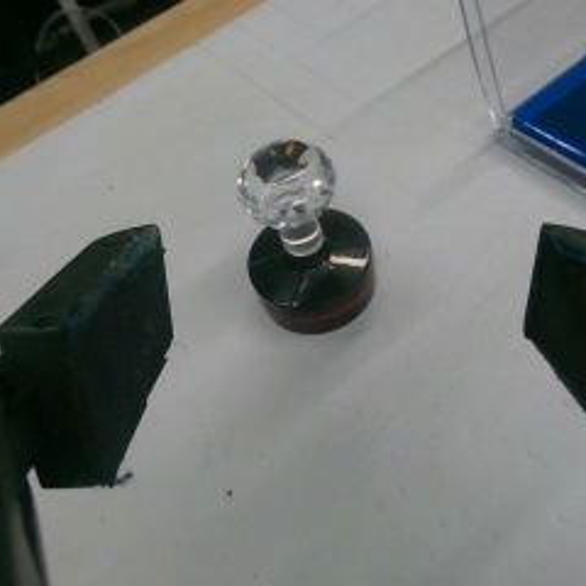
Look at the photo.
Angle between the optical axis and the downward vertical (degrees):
35
